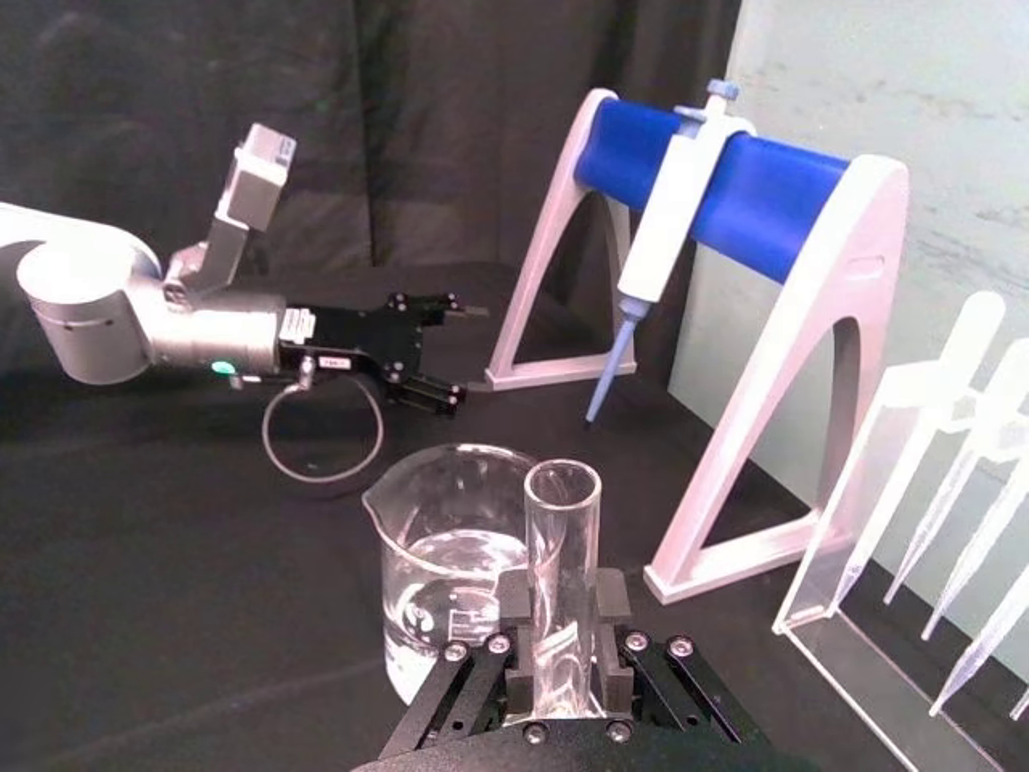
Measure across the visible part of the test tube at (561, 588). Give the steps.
True size ≈ 1.4 cm
Edge pixels: (529, 588), (594, 588)
Size in the image = 594 - 529 = 65 px
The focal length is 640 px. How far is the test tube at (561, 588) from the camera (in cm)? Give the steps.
Distance = focal length × true size / size in the image = 640 × 1.4 / 65 = 13.8 cm
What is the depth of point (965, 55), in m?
0.608
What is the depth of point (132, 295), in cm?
39.6
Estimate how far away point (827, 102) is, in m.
0.747
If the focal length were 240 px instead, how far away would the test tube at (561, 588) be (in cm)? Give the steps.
Distance = focal length × true size / size in the image = 240 × 1.4 / 65 = 5.2 cm
